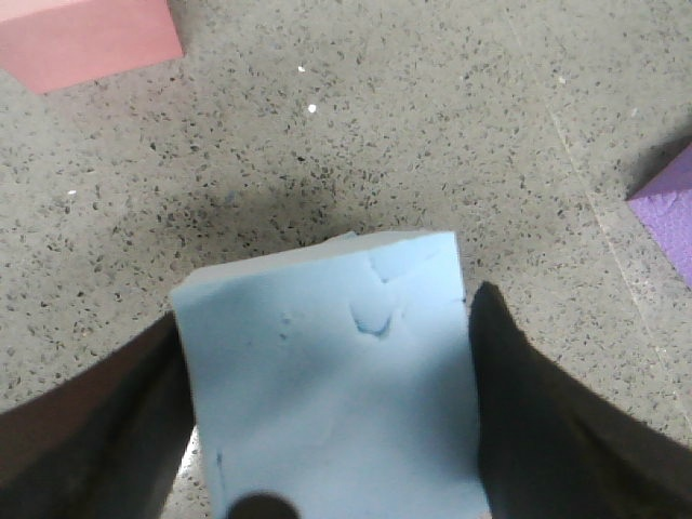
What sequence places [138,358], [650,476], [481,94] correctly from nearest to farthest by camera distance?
1. [650,476]
2. [138,358]
3. [481,94]

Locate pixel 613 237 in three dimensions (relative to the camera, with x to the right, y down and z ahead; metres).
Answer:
(0.128, 0.001, 0.256)

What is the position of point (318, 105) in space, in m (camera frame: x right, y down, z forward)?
(-0.013, -0.058, 0.235)

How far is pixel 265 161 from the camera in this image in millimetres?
229

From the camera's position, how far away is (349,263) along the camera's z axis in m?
0.101

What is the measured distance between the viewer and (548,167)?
0.253 metres

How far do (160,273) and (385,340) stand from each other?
5.63 inches

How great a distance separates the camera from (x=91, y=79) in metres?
0.217

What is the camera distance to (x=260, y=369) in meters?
0.100

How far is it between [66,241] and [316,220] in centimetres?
10.1

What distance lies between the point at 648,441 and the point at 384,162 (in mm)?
180

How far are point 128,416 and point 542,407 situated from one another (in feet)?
0.210

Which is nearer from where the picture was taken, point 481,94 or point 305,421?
point 305,421

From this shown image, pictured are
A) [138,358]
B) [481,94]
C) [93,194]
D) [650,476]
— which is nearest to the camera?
[650,476]

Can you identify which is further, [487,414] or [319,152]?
[319,152]

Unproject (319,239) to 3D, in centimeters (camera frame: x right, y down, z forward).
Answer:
(-1.2, 0.2, 23.2)

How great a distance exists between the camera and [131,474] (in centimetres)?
8.3

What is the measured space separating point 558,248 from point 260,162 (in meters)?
0.144

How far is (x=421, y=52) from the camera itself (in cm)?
24.6

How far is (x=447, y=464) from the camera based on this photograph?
106 millimetres

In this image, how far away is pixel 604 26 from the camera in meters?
0.263

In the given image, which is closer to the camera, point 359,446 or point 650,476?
point 650,476

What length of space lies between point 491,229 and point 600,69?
9.8 cm
